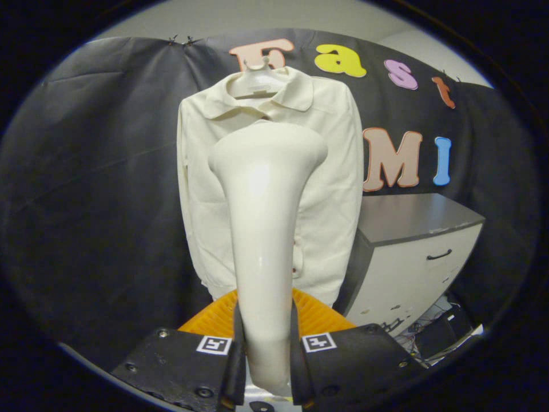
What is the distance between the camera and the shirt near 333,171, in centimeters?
35.6 centimeters.

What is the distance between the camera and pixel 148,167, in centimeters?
47.4 centimeters.

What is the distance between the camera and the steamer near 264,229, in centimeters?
9.6 centimeters.

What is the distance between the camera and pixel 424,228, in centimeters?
37.8 centimeters.

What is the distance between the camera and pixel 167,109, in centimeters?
50.5 centimeters.

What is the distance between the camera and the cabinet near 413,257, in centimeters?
37.9 centimeters.

